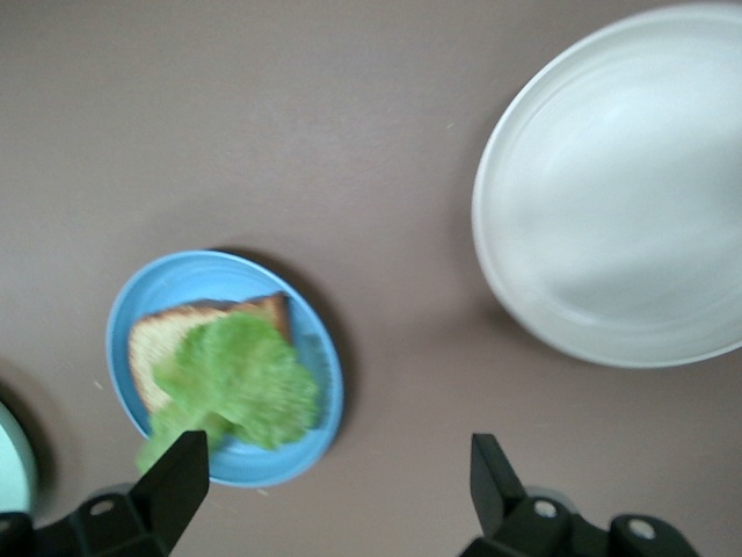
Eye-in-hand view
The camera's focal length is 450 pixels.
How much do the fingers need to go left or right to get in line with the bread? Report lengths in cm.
left 15.8 centimeters
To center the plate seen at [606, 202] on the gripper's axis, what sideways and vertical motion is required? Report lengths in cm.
right 15.3 centimeters, up 9.4 centimeters
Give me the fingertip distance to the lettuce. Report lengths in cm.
about 17.6 centimeters
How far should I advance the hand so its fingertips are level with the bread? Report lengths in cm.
about 18.7 centimeters
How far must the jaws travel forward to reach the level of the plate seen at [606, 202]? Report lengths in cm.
about 11.7 centimeters
